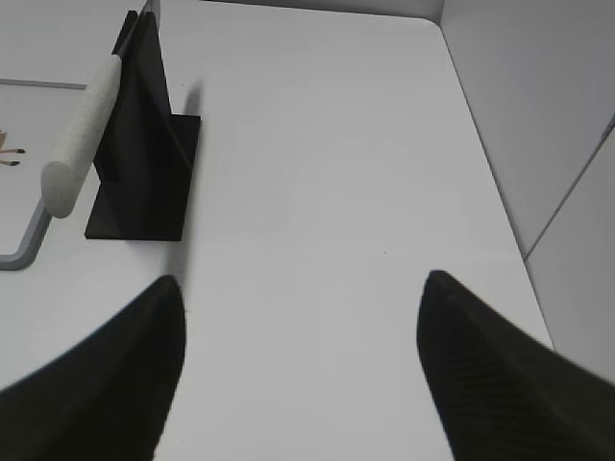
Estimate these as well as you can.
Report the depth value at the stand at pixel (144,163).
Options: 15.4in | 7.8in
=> 15.4in
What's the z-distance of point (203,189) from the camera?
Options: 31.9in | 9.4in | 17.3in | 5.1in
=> 17.3in
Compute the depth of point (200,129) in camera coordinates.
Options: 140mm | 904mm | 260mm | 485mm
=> 485mm
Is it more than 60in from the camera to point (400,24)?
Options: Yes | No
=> No
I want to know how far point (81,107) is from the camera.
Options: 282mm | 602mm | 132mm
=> 282mm
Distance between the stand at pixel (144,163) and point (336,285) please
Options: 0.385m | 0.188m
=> 0.188m
